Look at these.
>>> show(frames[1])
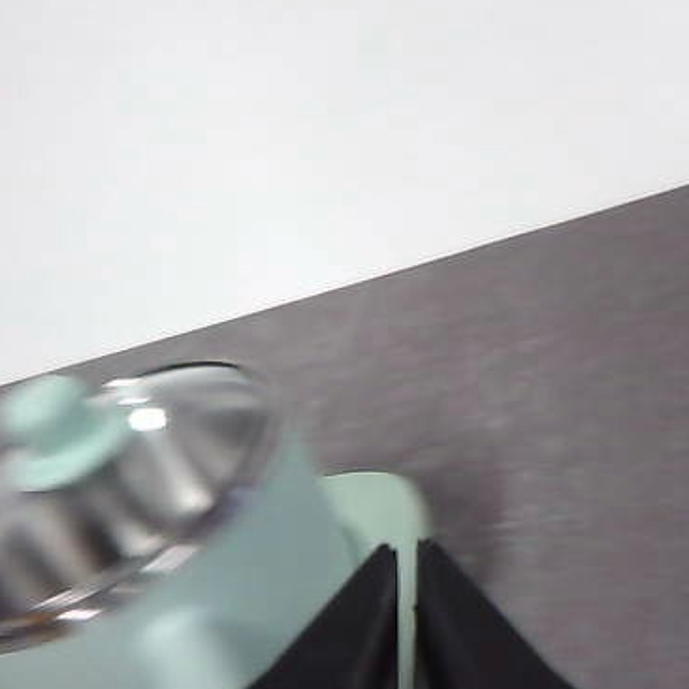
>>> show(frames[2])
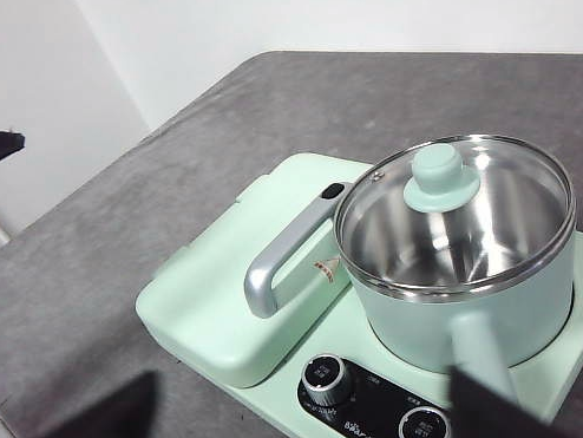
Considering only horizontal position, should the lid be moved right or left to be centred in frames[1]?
right
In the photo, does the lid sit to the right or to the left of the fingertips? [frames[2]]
right
